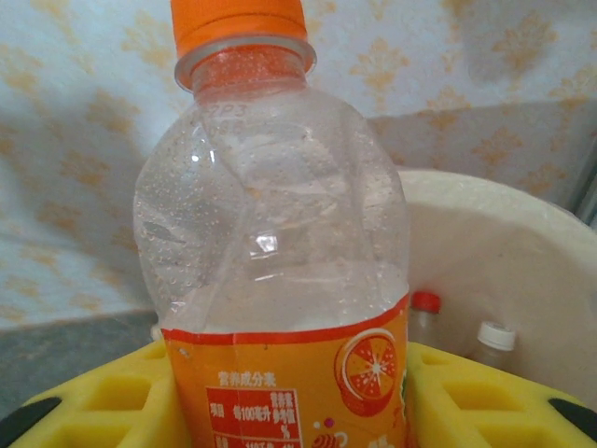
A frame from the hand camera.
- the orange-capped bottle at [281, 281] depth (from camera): 6.2 cm.
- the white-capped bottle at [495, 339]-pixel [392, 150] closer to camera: The white-capped bottle at [495, 339].
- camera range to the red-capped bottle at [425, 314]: 39.3 cm.
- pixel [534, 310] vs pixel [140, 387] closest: Pixel [140, 387].
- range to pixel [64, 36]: 33.6 cm.
